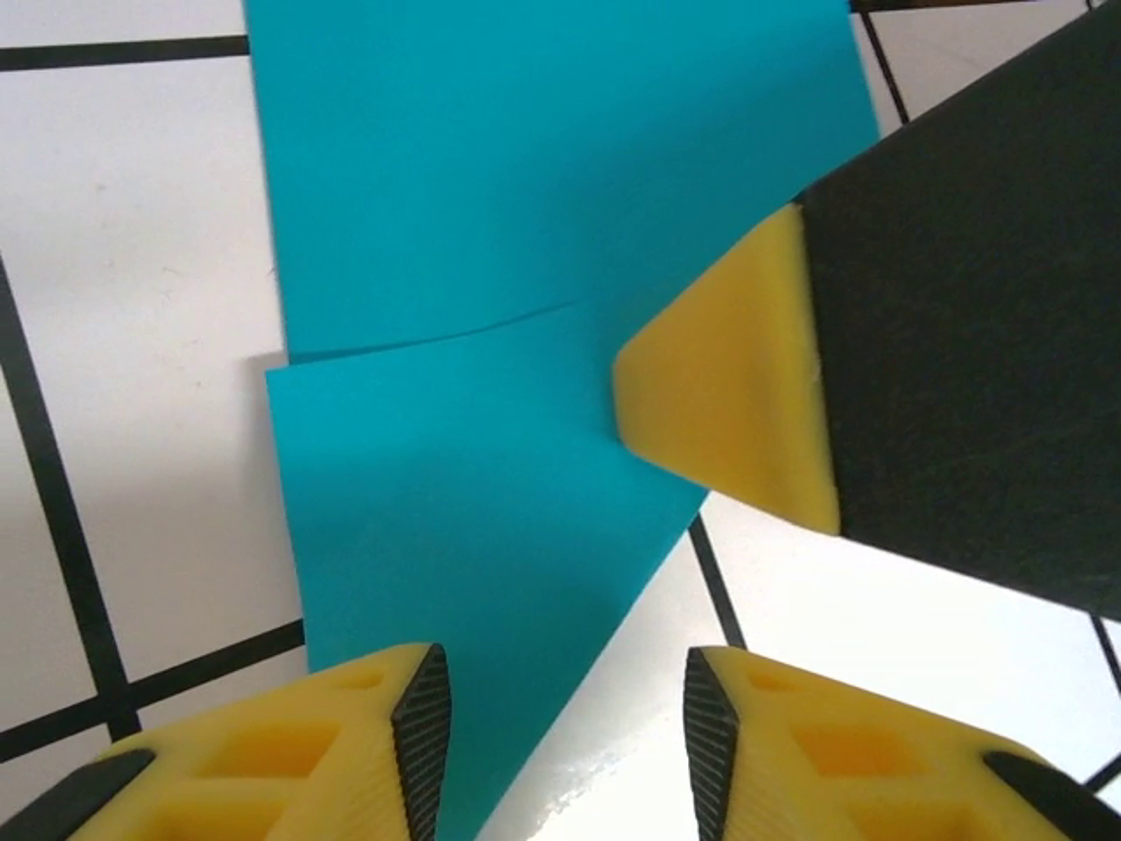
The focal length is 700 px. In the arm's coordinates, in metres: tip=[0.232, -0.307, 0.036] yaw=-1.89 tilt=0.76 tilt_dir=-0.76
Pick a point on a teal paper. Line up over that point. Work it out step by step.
Teal paper: at (484, 162)
Going straight down, the gripper lands at: (507, 656)
Gap right in the image ≈ -0.006 m
Gap up in the image ≈ 0.093 m
Image right, in the arm's axes = (cos(yaw), sin(yaw)) = (cos(-1.89), sin(-1.89)) = (-0.314, -0.949)
Image up, in the arm's axes = (-sin(yaw), cos(yaw)) = (0.949, -0.314)
Move = gap right · image right + gap up · image up = -0.006 · (-0.314, -0.949) + 0.093 · (0.949, -0.314) = (0.090, -0.024) m
New position = tip + move = (0.232, -0.307) + (0.090, -0.024) = (0.322, -0.331) m
Length of the move = √(0.090² + (-0.024)²) = 0.093 m
Lined up before moving (within 0.02 m)? 0.093 ≥ 0.02, so no
